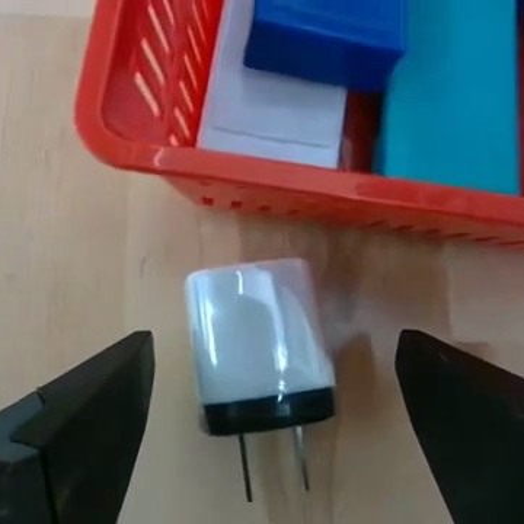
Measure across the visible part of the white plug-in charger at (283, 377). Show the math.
Actual size ~ 2.7 cm
Opposite edges: (197, 388), (334, 372)
Size in pixels = sqrt((334 - 197)**2 + (388 - 372)**2) = 138 px
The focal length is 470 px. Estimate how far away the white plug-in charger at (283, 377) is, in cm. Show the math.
Depth = focal length * actual size / size in pixels = 470 * 2.7 / 138 = 9.2 cm
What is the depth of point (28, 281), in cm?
12.0
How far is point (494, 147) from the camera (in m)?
0.111
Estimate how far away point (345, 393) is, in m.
0.120
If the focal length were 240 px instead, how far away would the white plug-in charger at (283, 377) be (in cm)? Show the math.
Depth = focal length * actual size / size in pixels = 240 * 2.7 / 138 = 4.7 cm
